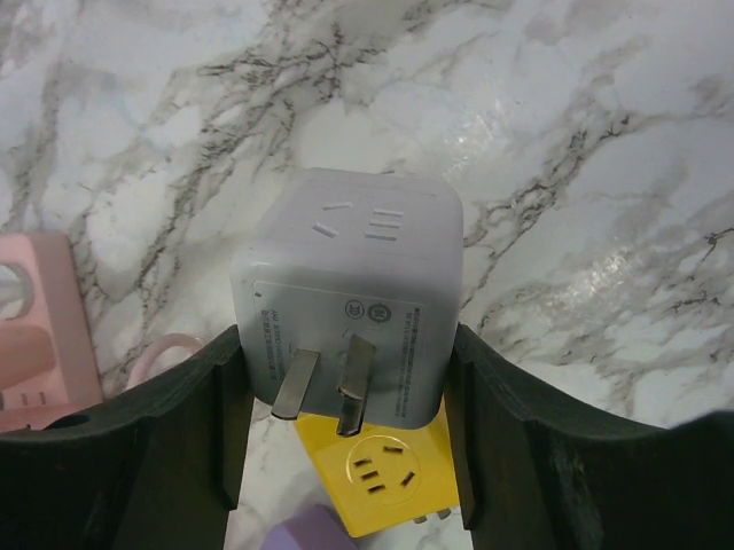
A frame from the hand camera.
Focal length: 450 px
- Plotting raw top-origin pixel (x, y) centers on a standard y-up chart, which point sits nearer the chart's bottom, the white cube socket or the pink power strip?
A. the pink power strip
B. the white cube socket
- B. the white cube socket
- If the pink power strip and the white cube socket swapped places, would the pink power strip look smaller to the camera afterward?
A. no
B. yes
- A. no
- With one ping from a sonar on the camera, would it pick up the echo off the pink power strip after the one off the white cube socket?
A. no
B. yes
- B. yes
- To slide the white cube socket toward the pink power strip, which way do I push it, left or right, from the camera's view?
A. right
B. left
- B. left
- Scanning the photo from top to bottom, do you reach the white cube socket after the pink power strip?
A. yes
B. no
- B. no
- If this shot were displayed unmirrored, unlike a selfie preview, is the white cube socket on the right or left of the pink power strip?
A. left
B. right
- B. right
